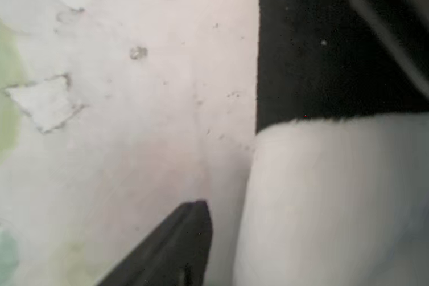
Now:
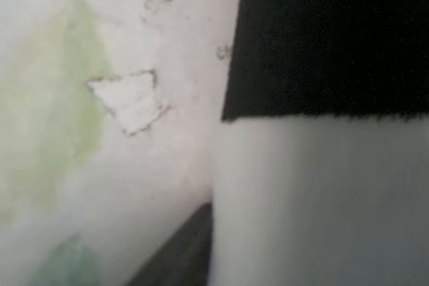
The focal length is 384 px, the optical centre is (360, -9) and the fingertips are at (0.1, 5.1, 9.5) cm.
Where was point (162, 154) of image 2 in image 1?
[77, 148]
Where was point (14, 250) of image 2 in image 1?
out of view
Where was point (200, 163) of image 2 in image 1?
[116, 154]
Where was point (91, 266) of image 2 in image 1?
[11, 248]
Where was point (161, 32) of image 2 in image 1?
[73, 40]
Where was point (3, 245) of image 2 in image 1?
out of view
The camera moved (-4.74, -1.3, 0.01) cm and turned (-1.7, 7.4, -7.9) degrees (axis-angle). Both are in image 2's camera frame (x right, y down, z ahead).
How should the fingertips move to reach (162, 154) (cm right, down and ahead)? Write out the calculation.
Same point in image 1: (77, 148)
Lens distortion: small
Without the rotation = (77, 148) rotated by (1.7, -7.4, 7.9) degrees = (-25, 104)
Shift in x = -25 - 162 = -187 px
Pixels from centre = -25 - 360 = -385 px
Depth = (focal length * move right - pixels from centre * move ahead) / shift = (384 * (-4.74) - (-385) * 0.01) / (-187) = (-1820.16 - (-3.85)) / (-187) = -1816.31 / (-187) = 9.7 cm
Right of the camera ≈ -5.1 cm
Down from the camera ≈ 3.9 cm
Offset = (right, down, depth) - fingertips = (-5.1, 3.9, 9.7) - (0.1, 5.1, 9.5) = (-5.2, -1.2, 0.2) cm
If I closed now, would that point be between the fingertips? no
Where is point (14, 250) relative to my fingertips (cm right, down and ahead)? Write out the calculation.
Same point in image 1: out of view, so can't triangulate
Estimated depth ≈ 7.9 cm
Right of the camera ≈ -7.2 cm
Down from the camera ≈ 5.0 cm
Offset = (right, down, depth) - fingertips = (-7.2, 5.0, 7.9) - (0.1, 5.1, 9.5) = (-7.3, -0.1, -1.6) cm
If I closed now, would that point be between the fingertips? no
